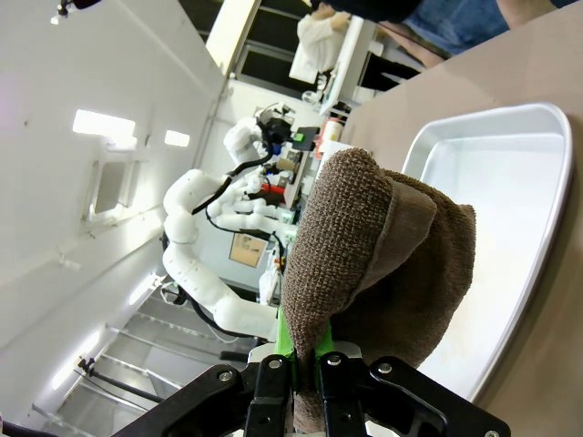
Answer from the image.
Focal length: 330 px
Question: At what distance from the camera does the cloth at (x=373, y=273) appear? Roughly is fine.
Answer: 110 millimetres.

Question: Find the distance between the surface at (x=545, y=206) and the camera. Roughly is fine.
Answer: 216 millimetres.

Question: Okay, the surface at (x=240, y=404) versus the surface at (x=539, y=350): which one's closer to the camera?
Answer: The surface at (x=240, y=404).

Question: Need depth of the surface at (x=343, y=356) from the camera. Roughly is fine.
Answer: 109 millimetres.

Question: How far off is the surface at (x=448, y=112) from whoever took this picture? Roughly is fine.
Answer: 490 millimetres.

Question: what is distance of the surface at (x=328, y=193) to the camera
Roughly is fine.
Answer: 104 millimetres.

